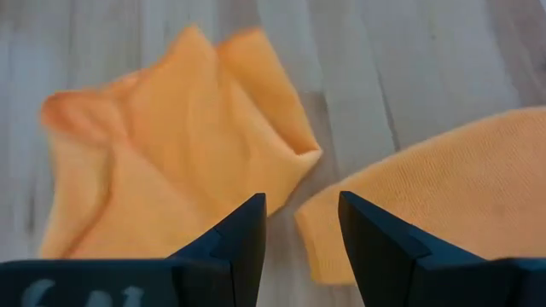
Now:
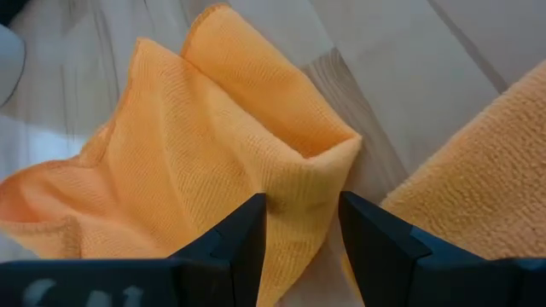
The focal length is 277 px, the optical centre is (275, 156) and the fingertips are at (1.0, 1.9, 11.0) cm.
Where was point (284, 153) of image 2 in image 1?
[282, 147]
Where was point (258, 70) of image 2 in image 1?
[271, 86]
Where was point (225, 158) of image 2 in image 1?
[237, 138]
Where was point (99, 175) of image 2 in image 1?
[119, 111]
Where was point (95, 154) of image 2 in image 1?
[118, 95]
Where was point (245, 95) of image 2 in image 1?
[258, 98]
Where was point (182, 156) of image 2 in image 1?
[203, 124]
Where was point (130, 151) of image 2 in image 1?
[157, 104]
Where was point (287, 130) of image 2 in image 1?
[281, 132]
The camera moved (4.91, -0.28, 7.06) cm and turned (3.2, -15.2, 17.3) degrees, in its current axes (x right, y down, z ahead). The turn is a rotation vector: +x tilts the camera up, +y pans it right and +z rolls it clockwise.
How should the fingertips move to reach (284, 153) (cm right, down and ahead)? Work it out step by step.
Match in image 1: (282, 147)
Lens distortion: small
With the camera's turn undone = (282, 147) rotated by (-3.2, 15.2, -17.3) degrees = (356, 149)
Parallax in x = 356 − 284 = 72 px
Pixels from centre = 356 − 275 = 81 px
Depth = (focal length × move right − pixels from centre × move ahead) / parallax = (277 × 4.91 − 81 × 7.06) / 72 = (1360.07 − 571.86) / 72 = 788.21 / 72 = 10.9 cm
Right of the camera = (x − centre x) × depth / focal length = (284 − 275) × 10.9 / 277 = 0.4 cm
Down from the camera = (y − centre y) × depth / focal length = (153 − 156) × 10.9 / 277 = -0.1 cm
Offset = (right, down, depth) − fingertips = (0.4, -0.1, 10.9) − (1.0, 1.9, 11.0) = (-0.6, -2.0, -0.1) cm
Between the fingers? no
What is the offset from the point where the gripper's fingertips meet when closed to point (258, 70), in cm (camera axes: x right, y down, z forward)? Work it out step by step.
Match in image 1: (271, 86)
Lens distortion: small
With the camera's turn undone = (271, 86) rotated by (-3.2, 15.2, -17.3) degrees = (326, 94)
Parallax in x = 326 − 258 = 68 px
Pixels from centre = 326 − 275 = 51 px
Depth = (focal length × move right − pixels from centre × move ahead) / parallax = (277 × 4.91 − 51 × 7.06) / 68 = (1360.07 − 360.06) / 68 = 1000.01 / 68 = 14.7 cm
Right of the camera = (x − centre x) × depth / focal length = (258 − 275) × 14.7 / 277 = -0.9 cm
Down from the camera = (y − centre y) × depth / focal length = (70 − 156) × 14.7 / 277 = -4.6 cm
Offset = (right, down, depth) − fingertips = (-0.9, -4.6, 14.7) − (1.0, 1.9, 11.0) = (-1.9, -6.5, 3.7) cm
Between the fingers? no
